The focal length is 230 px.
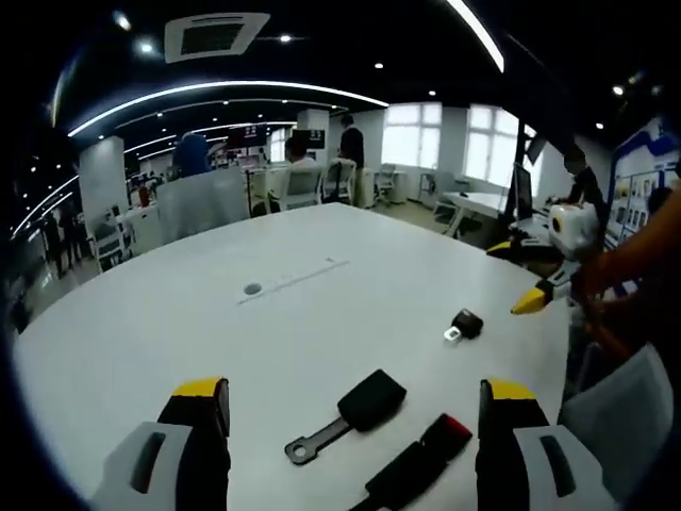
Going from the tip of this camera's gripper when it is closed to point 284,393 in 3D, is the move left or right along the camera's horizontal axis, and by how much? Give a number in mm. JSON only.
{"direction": "left", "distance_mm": 89}

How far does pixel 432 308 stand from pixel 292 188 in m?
2.026

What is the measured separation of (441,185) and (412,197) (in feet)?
7.322

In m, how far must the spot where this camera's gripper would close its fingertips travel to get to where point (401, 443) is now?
0.167

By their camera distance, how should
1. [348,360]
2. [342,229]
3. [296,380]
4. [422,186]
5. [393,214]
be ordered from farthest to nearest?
[422,186]
[393,214]
[342,229]
[348,360]
[296,380]

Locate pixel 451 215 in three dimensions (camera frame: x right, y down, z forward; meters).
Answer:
(1.067, -0.600, 2.153)

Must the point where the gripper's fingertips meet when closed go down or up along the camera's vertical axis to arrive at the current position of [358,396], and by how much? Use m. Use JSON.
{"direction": "down", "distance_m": 0.083}

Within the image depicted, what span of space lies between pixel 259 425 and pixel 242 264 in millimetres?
440

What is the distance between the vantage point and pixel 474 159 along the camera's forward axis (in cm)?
345.2

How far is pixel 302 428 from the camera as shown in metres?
0.213

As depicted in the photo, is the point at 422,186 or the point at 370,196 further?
the point at 422,186

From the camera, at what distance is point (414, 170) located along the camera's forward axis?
4.426m

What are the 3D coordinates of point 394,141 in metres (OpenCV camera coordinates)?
(1.041, -3.122, 4.632)

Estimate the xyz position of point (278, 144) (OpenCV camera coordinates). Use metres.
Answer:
(-2.010, -3.576, 5.323)

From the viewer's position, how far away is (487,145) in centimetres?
313.2

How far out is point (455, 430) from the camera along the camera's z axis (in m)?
0.178

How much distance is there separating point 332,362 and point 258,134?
3469mm

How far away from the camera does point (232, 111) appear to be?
13.355 ft

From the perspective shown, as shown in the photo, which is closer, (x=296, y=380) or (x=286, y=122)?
(x=296, y=380)

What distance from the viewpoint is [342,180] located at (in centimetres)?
289.1

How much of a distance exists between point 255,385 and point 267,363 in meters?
0.042

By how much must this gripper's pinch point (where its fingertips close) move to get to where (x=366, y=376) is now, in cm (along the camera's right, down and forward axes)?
(1.9, 8.4, 17.0)

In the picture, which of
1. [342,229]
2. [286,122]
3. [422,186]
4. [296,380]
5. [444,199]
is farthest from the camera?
[286,122]

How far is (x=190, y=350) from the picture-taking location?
29.1 cm

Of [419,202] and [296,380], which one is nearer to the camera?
[296,380]

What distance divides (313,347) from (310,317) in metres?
0.071

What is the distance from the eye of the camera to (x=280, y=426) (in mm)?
212
